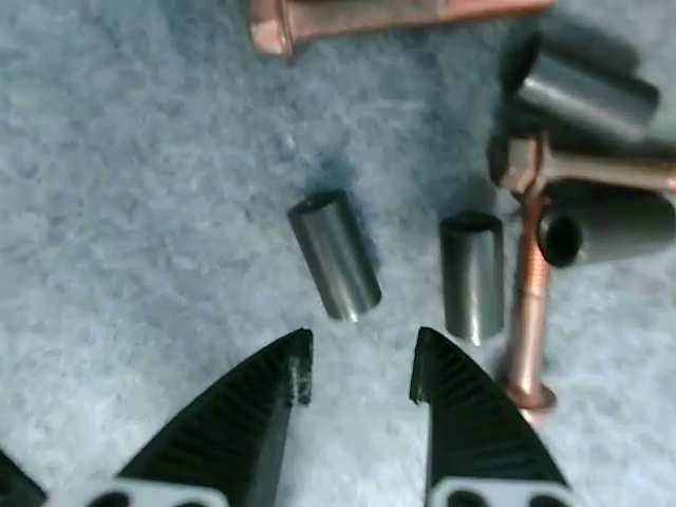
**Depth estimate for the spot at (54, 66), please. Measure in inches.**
4.9 inches

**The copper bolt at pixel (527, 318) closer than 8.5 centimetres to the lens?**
no

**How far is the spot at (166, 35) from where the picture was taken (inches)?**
4.9 inches

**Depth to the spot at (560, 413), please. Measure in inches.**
6.5 inches

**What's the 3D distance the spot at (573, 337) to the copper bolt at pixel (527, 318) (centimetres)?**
2.2 centimetres

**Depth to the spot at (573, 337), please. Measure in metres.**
0.156 metres

